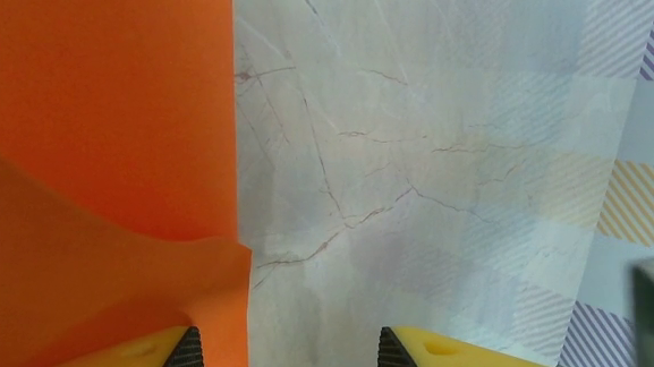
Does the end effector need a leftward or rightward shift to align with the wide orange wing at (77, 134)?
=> left
